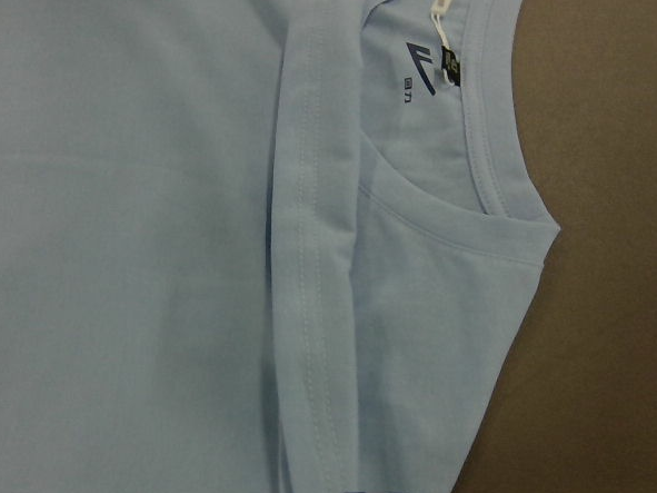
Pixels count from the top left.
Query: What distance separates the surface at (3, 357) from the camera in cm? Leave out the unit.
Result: 22.0
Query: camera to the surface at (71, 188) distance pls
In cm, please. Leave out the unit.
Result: 24.8
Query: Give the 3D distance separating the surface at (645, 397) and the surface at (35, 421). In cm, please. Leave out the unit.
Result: 23.9
